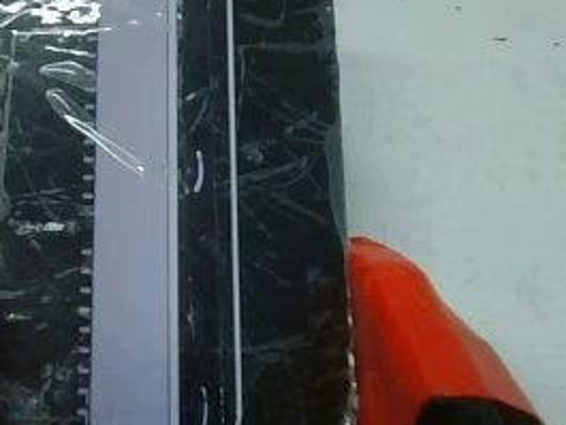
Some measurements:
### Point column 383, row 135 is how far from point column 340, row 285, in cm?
Around 7.9 cm.

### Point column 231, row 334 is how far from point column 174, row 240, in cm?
Around 1.9 cm.

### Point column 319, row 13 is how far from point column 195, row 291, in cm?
Around 5.6 cm.

